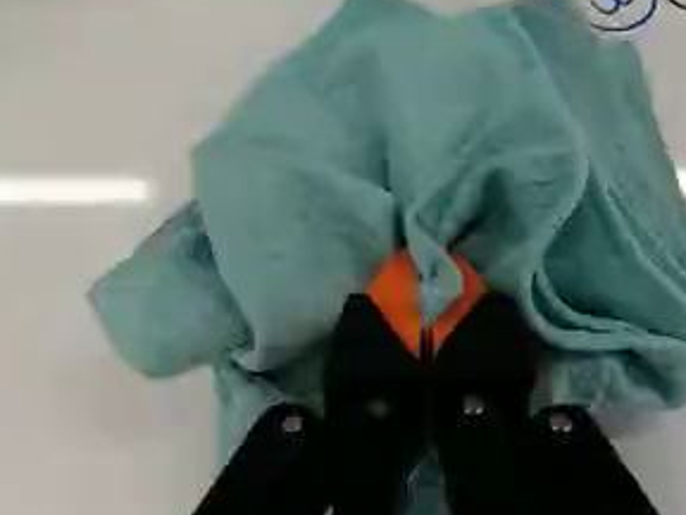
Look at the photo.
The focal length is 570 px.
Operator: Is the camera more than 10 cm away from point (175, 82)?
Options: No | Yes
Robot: Yes
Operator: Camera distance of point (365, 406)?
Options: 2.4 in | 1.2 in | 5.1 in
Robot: 5.1 in
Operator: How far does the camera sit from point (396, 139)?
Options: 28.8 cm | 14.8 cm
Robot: 14.8 cm
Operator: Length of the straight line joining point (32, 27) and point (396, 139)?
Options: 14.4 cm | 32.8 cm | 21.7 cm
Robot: 21.7 cm
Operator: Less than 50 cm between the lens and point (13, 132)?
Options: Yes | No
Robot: Yes
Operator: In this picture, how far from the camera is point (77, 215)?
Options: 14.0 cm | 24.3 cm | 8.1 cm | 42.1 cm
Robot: 24.3 cm
